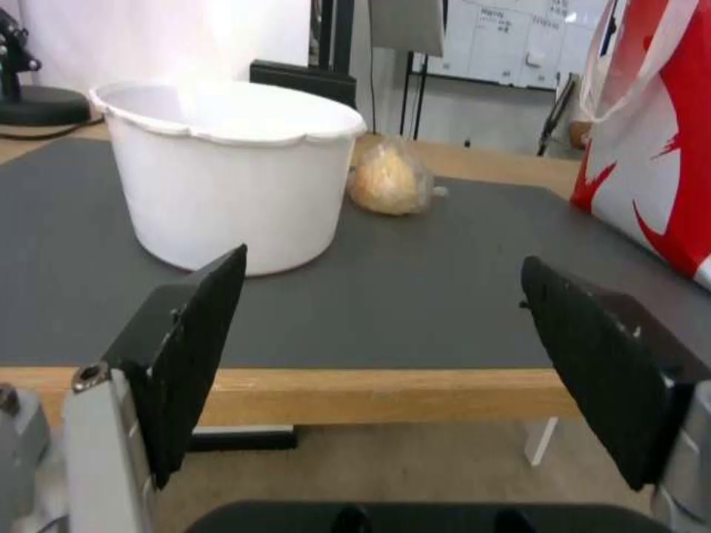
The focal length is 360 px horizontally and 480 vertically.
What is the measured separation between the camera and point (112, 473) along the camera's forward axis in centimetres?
6.1

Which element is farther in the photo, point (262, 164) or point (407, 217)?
point (407, 217)

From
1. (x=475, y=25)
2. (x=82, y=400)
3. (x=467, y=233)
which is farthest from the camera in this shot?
(x=475, y=25)

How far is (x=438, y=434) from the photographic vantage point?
1.27 metres

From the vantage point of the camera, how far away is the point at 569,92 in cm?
212.2

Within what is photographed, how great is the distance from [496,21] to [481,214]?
110.74 inches

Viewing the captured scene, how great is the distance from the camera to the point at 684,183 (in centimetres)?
39.0

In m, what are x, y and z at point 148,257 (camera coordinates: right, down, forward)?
(-0.177, -0.006, 0.307)

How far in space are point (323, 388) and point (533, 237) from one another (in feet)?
1.12

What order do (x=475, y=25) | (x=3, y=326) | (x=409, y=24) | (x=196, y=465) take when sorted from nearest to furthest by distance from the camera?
1. (x=3, y=326)
2. (x=196, y=465)
3. (x=409, y=24)
4. (x=475, y=25)

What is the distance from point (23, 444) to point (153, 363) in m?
0.03

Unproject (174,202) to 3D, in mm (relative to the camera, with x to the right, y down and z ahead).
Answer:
(-134, -36, 266)

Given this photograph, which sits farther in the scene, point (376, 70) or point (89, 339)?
point (376, 70)

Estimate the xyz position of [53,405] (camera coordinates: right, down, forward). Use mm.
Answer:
(-172, 59, 202)

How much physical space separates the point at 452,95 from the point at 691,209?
9.415 ft

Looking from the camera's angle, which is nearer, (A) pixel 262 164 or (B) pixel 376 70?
(A) pixel 262 164

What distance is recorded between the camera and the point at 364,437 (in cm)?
121.6

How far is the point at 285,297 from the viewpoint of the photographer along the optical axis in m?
0.29

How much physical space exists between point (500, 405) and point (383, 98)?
2.90 metres

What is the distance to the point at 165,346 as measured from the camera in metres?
0.08

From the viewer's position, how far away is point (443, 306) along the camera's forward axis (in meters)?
0.31

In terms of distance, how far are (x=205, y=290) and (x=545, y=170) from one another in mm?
828

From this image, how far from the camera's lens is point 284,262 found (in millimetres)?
311
